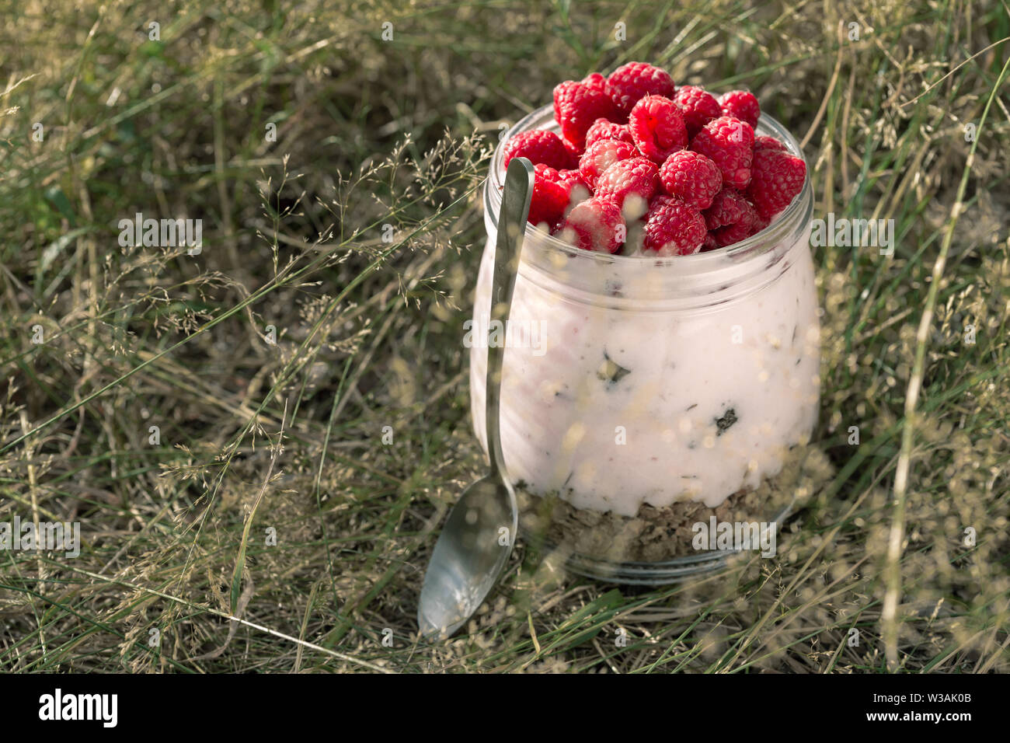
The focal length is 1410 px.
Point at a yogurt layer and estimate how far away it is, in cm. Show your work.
Position in the image: (652, 375)
Endpoints: (473, 393), (818, 360)
Span in pixels = sqrt((818 - 473)^2 + (393 - 360)^2) = 347 px
True span: about 10.0 cm
Distance = focal length * true span / span in pixels = 1410 * 10.0 / 347 = 40.6 cm
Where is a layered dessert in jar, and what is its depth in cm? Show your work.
Position in the image: (653, 318)
Endpoints: (640, 560), (660, 71)
Span in pixels = sqrt((660 - 640)^2 + (560 - 71)^2) = 489 px
True span: about 14.0 cm
Distance = focal length * true span / span in pixels = 1410 * 14.0 / 489 = 40.4 cm
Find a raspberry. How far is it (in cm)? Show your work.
Position in the image: (727, 148)
Endpoints: (712, 120), (747, 184)
Span in pixels = sqrt((747 - 712)^2 + (184 - 120)^2) = 73 px
True span: about 2.1 cm
Distance = focal length * true span / span in pixels = 1410 * 2.1 / 73 = 40.6 cm
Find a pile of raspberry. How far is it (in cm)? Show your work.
Position in the image: (656, 165)
Endpoints: (504, 153), (805, 177)
Span in pixels = sqrt((805 - 504)^2 + (177 - 153)^2) = 302 px
True span: about 8.5 cm
Distance = focal length * true span / span in pixels = 1410 * 8.5 / 302 = 39.7 cm
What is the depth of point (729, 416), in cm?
40.9
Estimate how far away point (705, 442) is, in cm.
41.0
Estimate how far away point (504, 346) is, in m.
0.413
